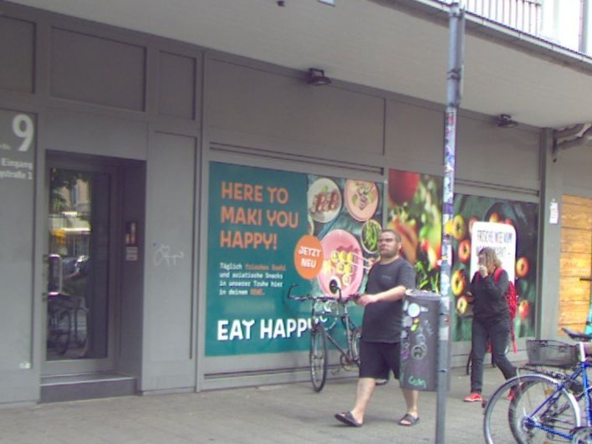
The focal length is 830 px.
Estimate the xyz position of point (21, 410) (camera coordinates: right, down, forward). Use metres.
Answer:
(-2.33, 1.54, 6.75)

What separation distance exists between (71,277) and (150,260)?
1.81m

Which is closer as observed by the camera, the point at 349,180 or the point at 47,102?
the point at 47,102

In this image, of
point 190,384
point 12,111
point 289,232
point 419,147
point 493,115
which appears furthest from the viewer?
point 493,115

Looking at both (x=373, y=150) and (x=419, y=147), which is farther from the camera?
(x=419, y=147)

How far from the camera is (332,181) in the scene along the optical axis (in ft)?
32.0

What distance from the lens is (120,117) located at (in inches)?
304

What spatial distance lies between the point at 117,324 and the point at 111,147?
1770mm

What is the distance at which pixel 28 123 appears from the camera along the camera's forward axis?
7.03 m

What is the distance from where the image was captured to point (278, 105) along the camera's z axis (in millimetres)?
9185

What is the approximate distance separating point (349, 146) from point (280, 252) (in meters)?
1.63

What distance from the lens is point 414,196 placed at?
10.8 metres

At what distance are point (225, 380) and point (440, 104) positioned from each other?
15.7ft

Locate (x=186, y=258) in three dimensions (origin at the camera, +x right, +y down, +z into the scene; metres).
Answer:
(-1.10, 0.36, 8.24)

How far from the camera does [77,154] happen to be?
7.85 metres

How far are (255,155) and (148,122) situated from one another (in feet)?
4.57

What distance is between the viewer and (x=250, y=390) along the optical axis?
850cm

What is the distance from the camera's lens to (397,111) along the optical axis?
34.7 feet

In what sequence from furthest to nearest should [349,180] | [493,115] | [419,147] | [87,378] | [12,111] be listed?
[493,115] > [419,147] > [349,180] > [87,378] > [12,111]

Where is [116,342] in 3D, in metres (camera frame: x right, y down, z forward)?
(-1.81, 1.17, 8.19)

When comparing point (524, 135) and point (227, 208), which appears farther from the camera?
point (524, 135)

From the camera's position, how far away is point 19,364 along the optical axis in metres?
6.93

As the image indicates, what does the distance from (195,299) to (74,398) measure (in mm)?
1595
